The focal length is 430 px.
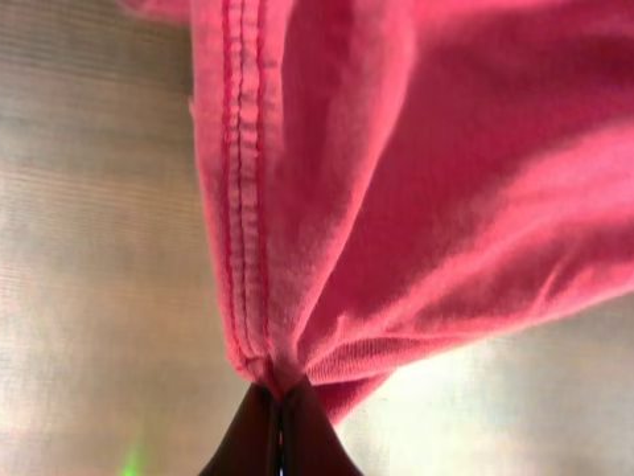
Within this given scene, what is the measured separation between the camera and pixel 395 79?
13.7 cm

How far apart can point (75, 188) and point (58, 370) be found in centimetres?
10.7

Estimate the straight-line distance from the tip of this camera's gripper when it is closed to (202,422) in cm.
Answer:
17.3

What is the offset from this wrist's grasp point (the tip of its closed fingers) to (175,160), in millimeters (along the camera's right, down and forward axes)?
(-42, -61, 52)

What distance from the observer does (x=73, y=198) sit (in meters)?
0.15

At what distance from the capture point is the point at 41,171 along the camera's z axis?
14.1 cm

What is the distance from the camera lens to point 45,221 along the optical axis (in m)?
0.15

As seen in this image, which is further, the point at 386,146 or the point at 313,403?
the point at 386,146

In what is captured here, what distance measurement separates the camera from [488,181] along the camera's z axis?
0.530ft

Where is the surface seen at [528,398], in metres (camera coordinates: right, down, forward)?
(0.130, 0.099, 0.272)

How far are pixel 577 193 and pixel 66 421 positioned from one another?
0.894ft

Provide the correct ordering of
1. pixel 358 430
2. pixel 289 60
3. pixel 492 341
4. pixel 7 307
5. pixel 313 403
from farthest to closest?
pixel 358 430
pixel 492 341
pixel 7 307
pixel 289 60
pixel 313 403

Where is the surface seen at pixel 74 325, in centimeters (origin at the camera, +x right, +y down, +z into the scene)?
(-10.9, 3.9, 18.4)

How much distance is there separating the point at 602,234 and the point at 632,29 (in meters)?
0.09

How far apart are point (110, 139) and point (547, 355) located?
0.25 meters

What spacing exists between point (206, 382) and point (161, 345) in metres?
0.04

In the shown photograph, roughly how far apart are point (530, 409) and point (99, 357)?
258 millimetres

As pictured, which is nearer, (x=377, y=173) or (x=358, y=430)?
(x=377, y=173)

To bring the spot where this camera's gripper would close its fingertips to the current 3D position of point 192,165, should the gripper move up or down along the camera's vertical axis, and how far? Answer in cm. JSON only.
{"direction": "up", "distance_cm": 5.9}

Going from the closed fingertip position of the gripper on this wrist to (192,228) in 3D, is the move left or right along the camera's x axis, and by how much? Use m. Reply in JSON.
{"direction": "left", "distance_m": 0.041}

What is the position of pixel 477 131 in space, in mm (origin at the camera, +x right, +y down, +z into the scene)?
(56, -37, 155)

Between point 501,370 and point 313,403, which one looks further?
point 501,370

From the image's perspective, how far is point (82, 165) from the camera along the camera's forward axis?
0.14m

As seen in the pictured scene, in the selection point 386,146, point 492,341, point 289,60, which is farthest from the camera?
point 492,341

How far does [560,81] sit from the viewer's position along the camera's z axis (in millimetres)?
151

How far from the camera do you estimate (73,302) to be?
0.578ft

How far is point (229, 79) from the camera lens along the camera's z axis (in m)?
0.13
